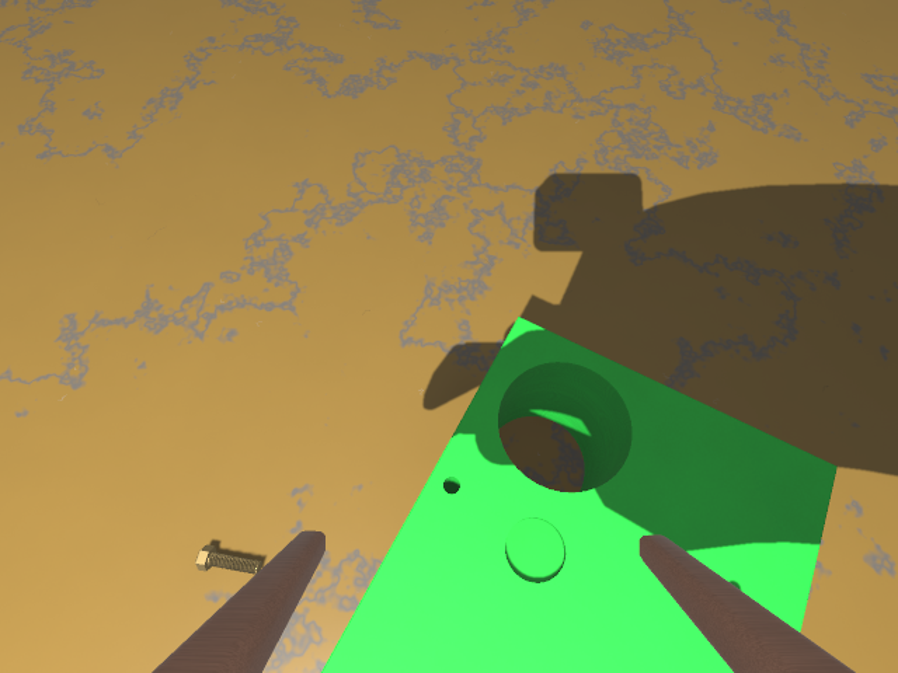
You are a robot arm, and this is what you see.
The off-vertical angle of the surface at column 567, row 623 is 90 degrees.
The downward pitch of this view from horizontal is 65 degrees.
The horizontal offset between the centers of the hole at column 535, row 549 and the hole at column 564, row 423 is 0.05m.
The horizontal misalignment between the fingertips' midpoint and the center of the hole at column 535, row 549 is 0.02m.
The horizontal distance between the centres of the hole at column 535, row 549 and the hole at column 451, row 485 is 0.03m.
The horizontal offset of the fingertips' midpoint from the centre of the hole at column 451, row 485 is 0.02m.
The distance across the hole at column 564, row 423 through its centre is 0.05m.
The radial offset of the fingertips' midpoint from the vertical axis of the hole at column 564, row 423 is 0.06m.
